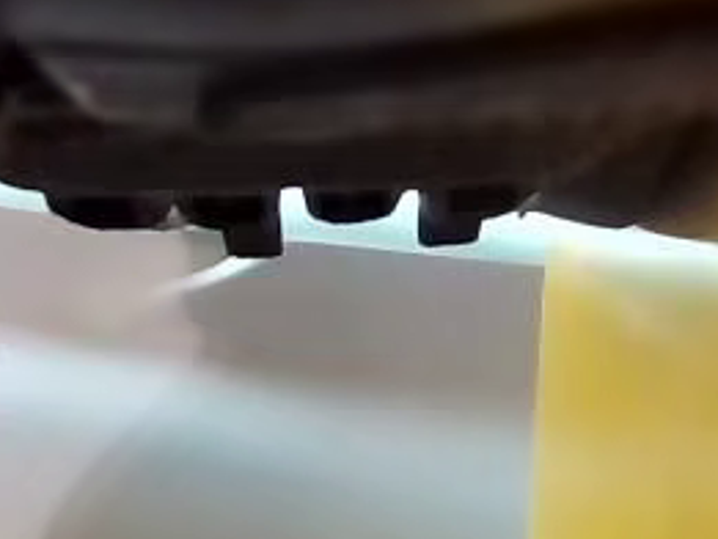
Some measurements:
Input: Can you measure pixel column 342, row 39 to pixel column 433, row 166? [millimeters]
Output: 23 mm
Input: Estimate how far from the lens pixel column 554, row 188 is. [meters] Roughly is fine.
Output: 0.10 m
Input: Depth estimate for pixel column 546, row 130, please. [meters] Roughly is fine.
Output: 0.07 m
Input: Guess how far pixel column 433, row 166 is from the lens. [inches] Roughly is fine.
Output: 3 in
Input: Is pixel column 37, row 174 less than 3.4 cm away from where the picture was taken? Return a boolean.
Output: false
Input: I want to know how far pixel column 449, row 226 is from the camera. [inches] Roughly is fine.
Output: 4 in
